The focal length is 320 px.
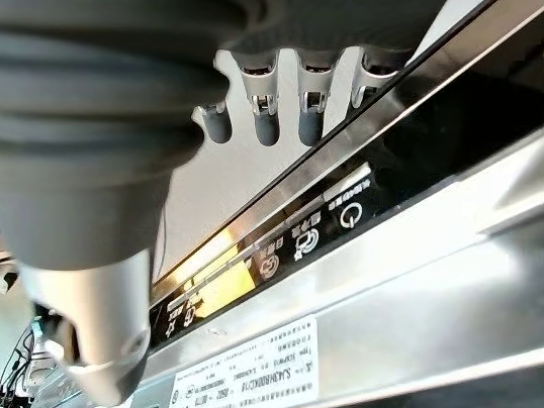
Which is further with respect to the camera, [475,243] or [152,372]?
[152,372]

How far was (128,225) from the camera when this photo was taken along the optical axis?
2.91 inches

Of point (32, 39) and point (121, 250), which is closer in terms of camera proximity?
point (32, 39)

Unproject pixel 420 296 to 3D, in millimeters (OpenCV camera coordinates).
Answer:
(38, 24, 83)

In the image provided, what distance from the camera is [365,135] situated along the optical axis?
148mm

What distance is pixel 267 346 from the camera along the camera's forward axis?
13.4 cm

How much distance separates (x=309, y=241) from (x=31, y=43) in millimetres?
117

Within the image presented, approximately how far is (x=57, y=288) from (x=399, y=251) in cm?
9.8

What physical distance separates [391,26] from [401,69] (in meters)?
0.070

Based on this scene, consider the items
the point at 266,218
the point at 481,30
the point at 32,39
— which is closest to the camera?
the point at 32,39

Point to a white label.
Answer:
(247, 378)

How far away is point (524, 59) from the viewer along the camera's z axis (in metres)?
0.104

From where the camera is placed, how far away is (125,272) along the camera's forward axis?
0.083 m

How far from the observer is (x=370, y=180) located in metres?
0.132

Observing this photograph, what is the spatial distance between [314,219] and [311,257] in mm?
19

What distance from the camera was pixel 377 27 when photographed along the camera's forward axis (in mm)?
79

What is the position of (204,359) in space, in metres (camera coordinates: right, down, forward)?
(-0.035, 0.081, 0.162)

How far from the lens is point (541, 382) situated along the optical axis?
0.245 ft
